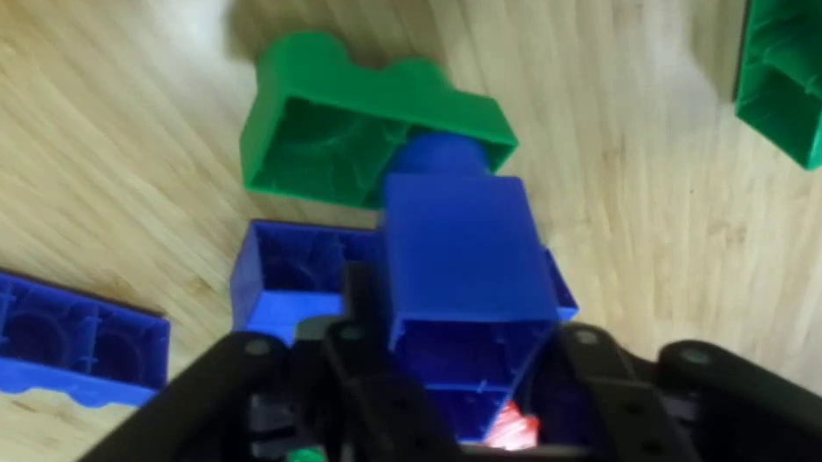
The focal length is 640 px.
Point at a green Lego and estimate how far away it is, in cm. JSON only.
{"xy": [374, 100], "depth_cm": 15.4}
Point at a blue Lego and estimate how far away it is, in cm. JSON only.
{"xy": [471, 243], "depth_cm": 13.5}
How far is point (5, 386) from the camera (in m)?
0.229
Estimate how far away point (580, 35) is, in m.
0.183
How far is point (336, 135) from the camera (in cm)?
17.5
